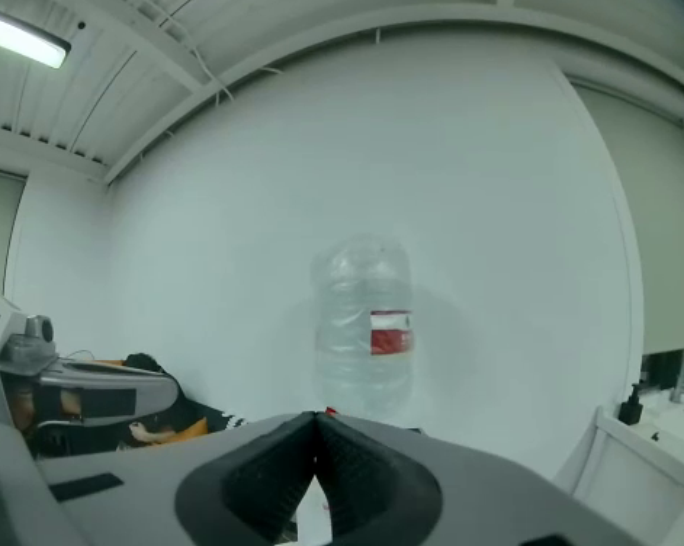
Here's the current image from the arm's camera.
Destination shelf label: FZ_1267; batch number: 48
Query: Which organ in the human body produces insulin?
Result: The pancreas
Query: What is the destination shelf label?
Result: The destination shelf label is FZ_1267.
Query: Checking: how far is pixel (174, 417) from my camera right now in centimetres?
Result: 74.9 centimetres.
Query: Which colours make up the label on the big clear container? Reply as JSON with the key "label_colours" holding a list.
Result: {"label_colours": ["red", "white"]}
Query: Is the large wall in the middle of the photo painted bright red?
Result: No, the wall is white.
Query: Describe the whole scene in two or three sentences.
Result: A wide-angle view shows a plain white wall under a pale ceiling with beams and a bright light at the upper left. A large clear plastic bottle with a red and white label stands out near the middle, above dark gripper fingers. Grey equipment and some clutter are on the left, and a white surface with a dark pump dispenser is on the right.
